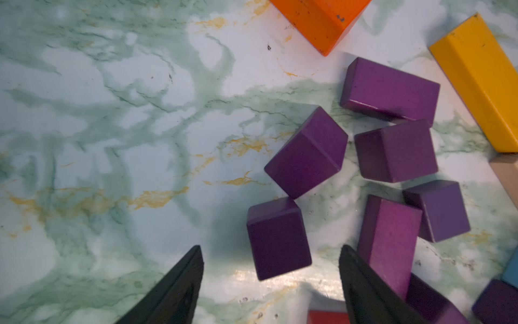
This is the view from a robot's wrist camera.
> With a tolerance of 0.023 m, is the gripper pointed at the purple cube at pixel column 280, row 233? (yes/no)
Yes.
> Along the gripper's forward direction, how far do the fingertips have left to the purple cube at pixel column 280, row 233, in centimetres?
0.5 cm along the approach axis.
